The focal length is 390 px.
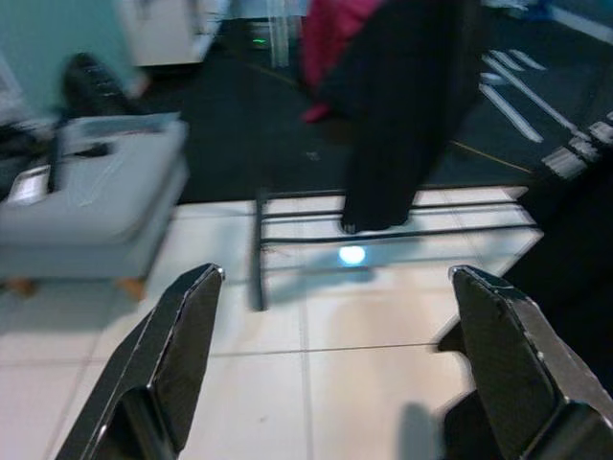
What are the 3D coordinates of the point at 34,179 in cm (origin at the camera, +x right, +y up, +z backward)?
(-60.9, 10.7, -84.9)

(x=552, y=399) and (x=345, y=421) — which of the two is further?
(x=345, y=421)

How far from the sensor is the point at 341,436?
822 mm

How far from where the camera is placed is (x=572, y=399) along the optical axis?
0.212 feet

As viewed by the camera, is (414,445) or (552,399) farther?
(414,445)

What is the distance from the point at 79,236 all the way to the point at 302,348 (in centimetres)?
56.9

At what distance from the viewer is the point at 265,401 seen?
0.87m

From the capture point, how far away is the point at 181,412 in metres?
0.08

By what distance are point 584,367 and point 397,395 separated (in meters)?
0.90

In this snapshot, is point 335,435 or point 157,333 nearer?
point 157,333

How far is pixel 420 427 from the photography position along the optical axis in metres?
0.83

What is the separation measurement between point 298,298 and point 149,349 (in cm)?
102.6

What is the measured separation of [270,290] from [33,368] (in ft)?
1.93

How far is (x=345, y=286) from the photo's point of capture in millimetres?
1121

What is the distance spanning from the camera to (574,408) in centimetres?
6.5

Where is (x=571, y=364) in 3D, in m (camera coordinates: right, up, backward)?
(0.047, -0.025, -0.070)

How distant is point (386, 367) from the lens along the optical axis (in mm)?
934

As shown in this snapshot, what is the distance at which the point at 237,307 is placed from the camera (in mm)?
1042

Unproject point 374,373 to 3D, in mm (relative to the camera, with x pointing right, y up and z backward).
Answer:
(152, -345, -924)

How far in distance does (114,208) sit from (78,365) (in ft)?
1.27

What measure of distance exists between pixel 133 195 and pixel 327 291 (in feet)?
1.85
